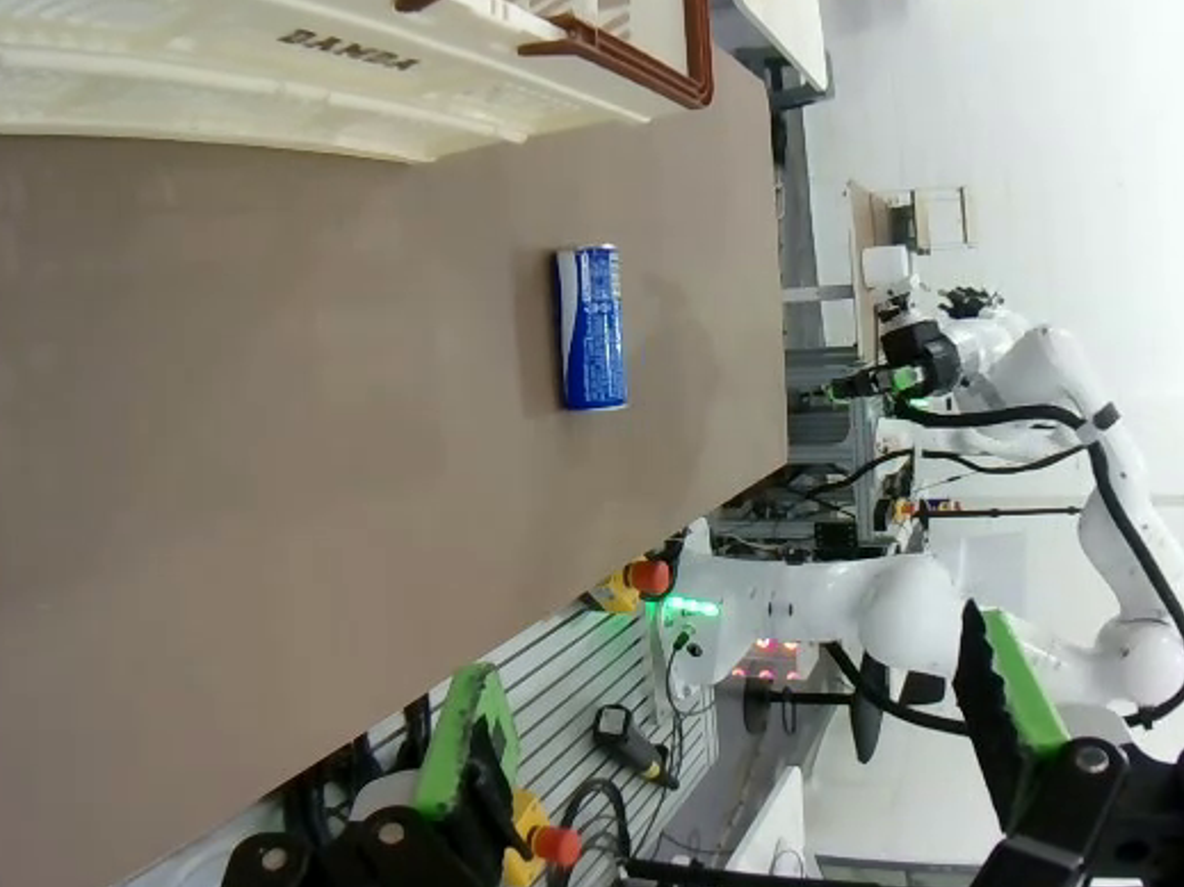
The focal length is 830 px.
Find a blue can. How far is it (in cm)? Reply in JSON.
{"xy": [587, 272], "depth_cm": 64.1}
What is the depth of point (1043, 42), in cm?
380.1
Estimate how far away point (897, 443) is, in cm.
300.3
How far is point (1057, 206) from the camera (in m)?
3.98
